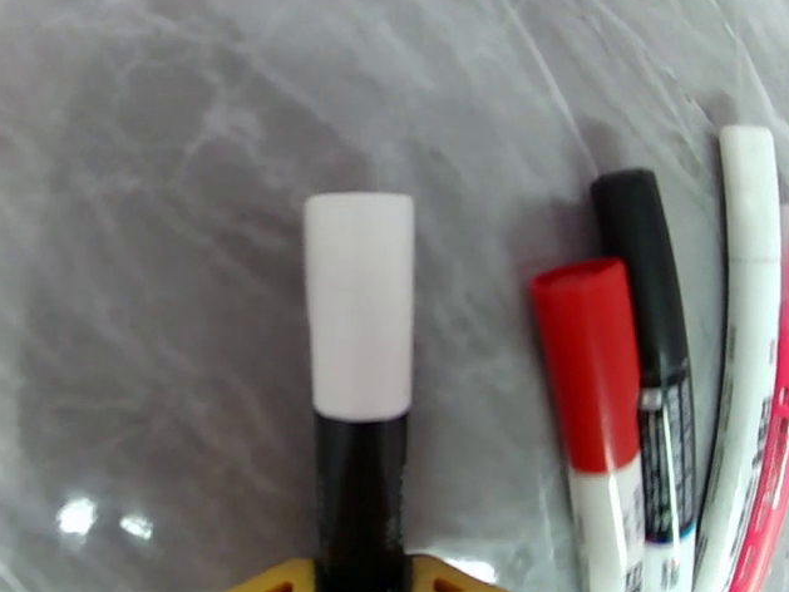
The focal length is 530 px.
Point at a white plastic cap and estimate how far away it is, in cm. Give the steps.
Location: (359, 232)
Opposite edges: (359, 193), (359, 420)
Size in the image = 420 - 193 = 227 px
Real size ≈ 3.1 cm
Depth = focal length · real size / size in the image = 530 · 3.1 / 227 = 7.2 cm
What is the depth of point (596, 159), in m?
0.09
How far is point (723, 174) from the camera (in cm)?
10.2
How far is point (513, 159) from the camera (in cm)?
9.1
